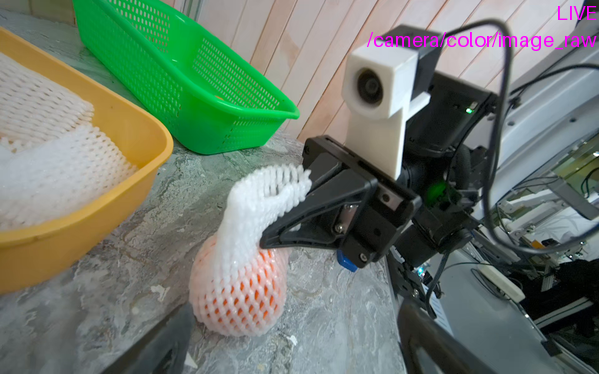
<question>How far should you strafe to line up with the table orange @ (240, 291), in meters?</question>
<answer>Relative to the jaws, the side-to-side position of the table orange @ (240, 291) is 0.032 m left.</answer>
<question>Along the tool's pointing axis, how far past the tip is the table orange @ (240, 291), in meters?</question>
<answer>The fingertips would draw level with the table orange @ (240, 291) after a forward move of 0.024 m.</answer>
